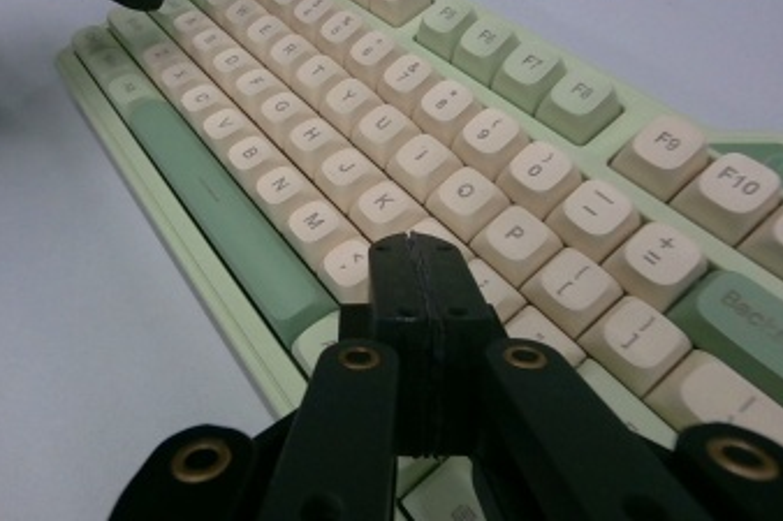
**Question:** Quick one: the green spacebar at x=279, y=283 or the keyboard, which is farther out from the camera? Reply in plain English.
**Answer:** the keyboard

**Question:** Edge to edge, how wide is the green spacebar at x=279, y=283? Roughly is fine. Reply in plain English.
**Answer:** About 17mm, judging by the image.

